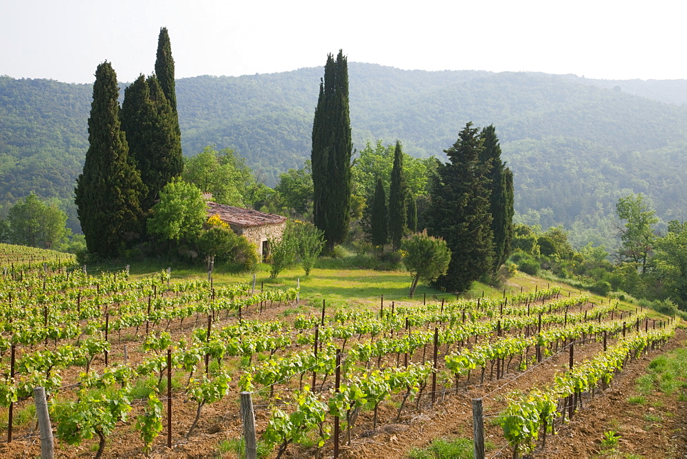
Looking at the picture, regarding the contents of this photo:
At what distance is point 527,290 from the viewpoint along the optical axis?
30219 mm

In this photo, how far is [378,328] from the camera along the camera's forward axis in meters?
12.0

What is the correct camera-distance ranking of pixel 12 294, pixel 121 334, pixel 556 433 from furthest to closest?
pixel 12 294, pixel 121 334, pixel 556 433

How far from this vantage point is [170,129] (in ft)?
84.0

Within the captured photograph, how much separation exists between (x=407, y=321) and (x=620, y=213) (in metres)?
52.6

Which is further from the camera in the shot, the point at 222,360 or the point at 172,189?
the point at 172,189

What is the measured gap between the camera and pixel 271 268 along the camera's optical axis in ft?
87.9

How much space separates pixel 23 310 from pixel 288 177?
4069cm

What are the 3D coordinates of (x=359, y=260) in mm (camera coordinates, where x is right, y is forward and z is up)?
(1101, 32719, -2131)

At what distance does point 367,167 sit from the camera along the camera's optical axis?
51.5m

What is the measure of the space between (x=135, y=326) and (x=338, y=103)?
936 inches

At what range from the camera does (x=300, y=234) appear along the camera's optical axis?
2958 cm

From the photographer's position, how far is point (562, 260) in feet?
149

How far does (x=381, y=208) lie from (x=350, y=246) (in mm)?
5144

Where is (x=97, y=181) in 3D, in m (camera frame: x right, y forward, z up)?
(-11.44, 22.36, 2.22)

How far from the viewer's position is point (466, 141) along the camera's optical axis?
25859mm

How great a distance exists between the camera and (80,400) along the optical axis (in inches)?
251

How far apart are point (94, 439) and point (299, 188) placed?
1562 inches

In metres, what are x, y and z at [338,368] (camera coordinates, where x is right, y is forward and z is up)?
(-0.08, 7.06, -2.05)

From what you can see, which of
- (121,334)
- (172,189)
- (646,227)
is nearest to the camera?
(121,334)

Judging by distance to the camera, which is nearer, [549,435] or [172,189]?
[549,435]

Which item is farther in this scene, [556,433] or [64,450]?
[556,433]

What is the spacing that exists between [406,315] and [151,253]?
1537cm
